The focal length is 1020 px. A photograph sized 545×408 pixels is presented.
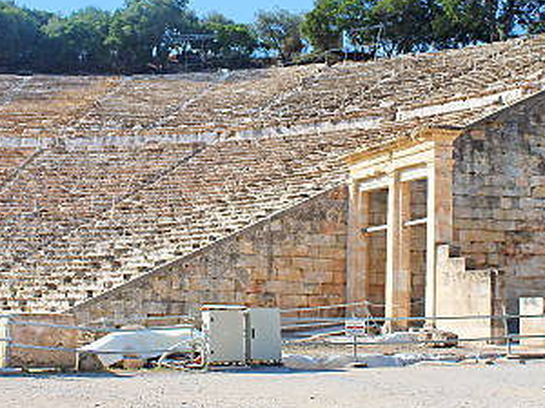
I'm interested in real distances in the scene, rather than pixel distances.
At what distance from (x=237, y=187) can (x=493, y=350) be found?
9.37 m

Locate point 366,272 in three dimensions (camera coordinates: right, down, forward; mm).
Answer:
(1788, 1316, 19551)

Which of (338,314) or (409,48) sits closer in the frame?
(338,314)

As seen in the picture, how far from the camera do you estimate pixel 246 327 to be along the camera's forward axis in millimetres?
12423

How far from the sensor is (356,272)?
19.4 m

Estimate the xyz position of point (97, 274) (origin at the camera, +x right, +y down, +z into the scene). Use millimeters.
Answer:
(-3375, 1360, 19580)

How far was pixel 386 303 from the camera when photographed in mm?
18089

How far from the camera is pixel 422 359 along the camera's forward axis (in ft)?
43.0

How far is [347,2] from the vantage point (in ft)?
154

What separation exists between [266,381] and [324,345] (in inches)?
193

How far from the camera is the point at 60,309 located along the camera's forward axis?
18424 mm

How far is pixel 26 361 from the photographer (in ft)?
37.0

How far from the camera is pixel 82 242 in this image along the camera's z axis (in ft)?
70.9

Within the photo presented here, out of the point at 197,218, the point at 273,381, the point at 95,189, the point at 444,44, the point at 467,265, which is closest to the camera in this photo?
the point at 273,381

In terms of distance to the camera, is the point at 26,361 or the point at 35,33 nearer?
the point at 26,361

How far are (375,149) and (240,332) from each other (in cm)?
727

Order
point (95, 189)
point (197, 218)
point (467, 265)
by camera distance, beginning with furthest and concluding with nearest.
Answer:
1. point (95, 189)
2. point (197, 218)
3. point (467, 265)

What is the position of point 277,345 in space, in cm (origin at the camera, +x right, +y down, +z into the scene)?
(5, 174, 1257)

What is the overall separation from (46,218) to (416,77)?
1237cm

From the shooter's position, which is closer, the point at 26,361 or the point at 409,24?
the point at 26,361

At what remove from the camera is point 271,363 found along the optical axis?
41.1ft

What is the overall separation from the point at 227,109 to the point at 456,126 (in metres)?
15.0

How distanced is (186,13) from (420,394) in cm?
4339
